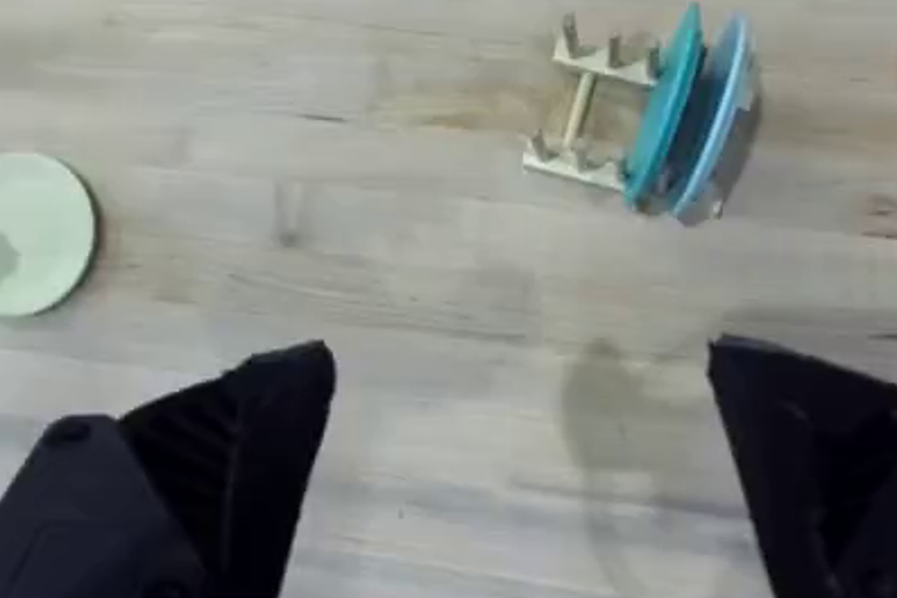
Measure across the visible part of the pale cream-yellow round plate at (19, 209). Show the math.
True size ≈ 11.5 cm
Edge pixels: (17, 152), (26, 313)
Apparent size = sqrt((26 - 17)^2 + (313 - 152)^2) = 161 px
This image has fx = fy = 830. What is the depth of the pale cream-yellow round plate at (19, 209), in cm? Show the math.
Depth = focal length * true size / apparent size = 830 * 11.5 / 161 = 59.3 cm
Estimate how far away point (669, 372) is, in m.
0.515
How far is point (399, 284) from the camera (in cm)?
54.3
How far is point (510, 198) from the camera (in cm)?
53.8
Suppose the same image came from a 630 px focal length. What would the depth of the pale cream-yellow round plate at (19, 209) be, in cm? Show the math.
Depth = focal length * true size / apparent size = 630 * 11.5 / 161 = 45.0 cm
